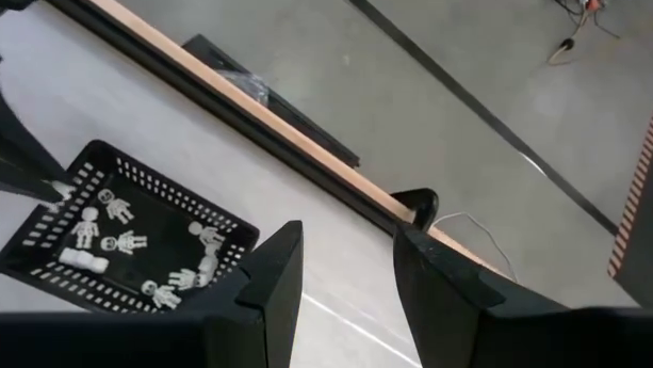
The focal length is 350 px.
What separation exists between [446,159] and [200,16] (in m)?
1.206

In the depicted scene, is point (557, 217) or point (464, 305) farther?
point (557, 217)

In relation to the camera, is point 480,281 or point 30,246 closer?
point 480,281

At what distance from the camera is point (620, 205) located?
83.55 inches

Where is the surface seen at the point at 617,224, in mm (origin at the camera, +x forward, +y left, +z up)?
(2077, -1742, -243)

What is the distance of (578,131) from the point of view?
2.087 m

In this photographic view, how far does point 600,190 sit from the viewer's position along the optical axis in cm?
207.2

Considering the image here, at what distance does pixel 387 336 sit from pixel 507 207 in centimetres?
157.9

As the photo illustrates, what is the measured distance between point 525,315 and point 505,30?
7.649 ft

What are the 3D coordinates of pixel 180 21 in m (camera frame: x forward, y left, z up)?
(1.249, 0.531, 0.589)

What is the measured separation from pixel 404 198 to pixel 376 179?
100.5 cm

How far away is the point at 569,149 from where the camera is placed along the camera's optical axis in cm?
202.5

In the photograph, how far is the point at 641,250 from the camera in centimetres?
212.4

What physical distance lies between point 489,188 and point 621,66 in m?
1.606

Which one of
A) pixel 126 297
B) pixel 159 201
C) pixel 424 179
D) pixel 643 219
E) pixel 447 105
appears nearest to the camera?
pixel 126 297

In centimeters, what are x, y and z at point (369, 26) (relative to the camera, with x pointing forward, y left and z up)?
(158.5, -19.4, 72.1)

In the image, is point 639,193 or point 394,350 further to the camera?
point 639,193

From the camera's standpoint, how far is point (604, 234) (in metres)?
2.018

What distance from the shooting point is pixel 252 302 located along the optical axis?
0.200 feet

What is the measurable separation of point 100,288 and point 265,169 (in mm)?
186

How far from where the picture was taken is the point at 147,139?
1.109 ft

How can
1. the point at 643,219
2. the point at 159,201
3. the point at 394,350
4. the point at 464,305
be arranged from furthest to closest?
the point at 643,219, the point at 394,350, the point at 159,201, the point at 464,305

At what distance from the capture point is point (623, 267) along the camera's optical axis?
203.0 cm
